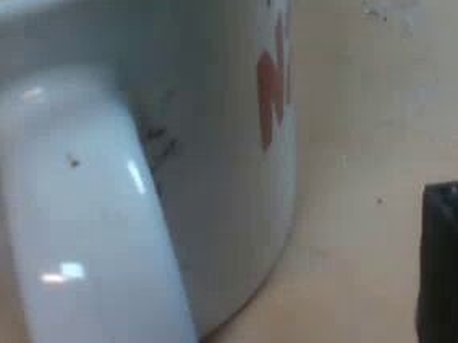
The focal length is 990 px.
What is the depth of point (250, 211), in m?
0.167
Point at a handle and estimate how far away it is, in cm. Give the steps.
Position in the image: (97, 269)
Edge pixels: (18, 274), (168, 240)
Span in the image = sqrt((168 - 18)**2 + (274 - 240)**2) = 154 px
Real span ~ 1.6 cm
Depth = focal length * real span / span in the image = 990 * 1.6 / 154 = 10.3 cm
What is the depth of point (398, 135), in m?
0.203
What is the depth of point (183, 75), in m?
0.129
